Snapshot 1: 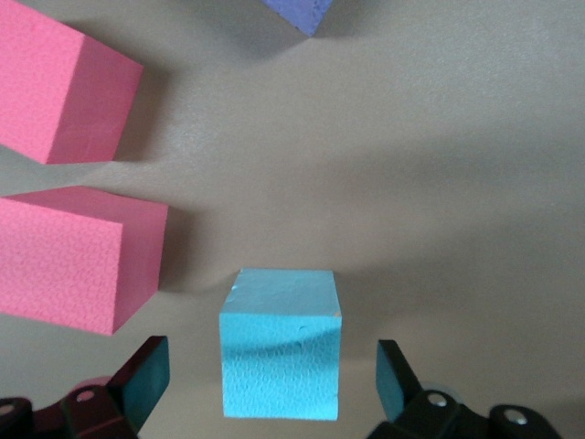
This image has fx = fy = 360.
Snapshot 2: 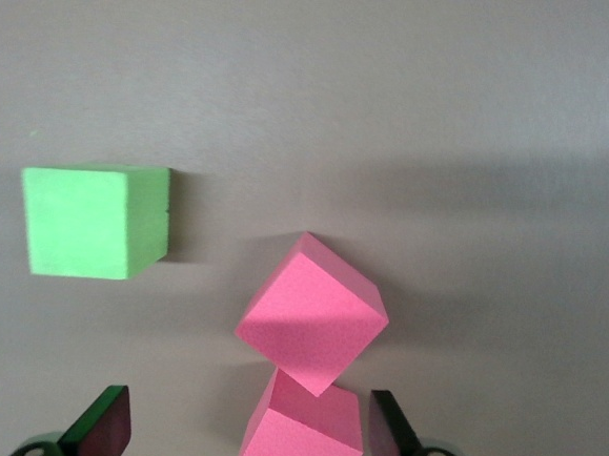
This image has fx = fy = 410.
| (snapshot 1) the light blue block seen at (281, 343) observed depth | 17 centimeters |
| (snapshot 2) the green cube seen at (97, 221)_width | 8 centimeters |
